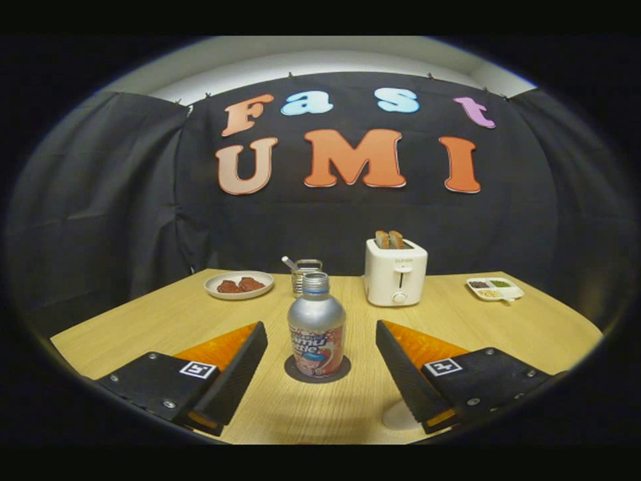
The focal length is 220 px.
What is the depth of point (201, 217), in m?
0.990
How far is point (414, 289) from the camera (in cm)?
44.2
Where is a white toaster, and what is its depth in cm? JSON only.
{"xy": [394, 272], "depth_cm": 44.9}
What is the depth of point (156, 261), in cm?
94.2
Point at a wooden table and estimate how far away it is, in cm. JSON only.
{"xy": [161, 321], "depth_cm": 41.4}
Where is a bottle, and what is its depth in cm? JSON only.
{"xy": [316, 325], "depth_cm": 23.0}
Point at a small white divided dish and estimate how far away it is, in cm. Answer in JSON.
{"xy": [495, 288], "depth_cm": 46.9}
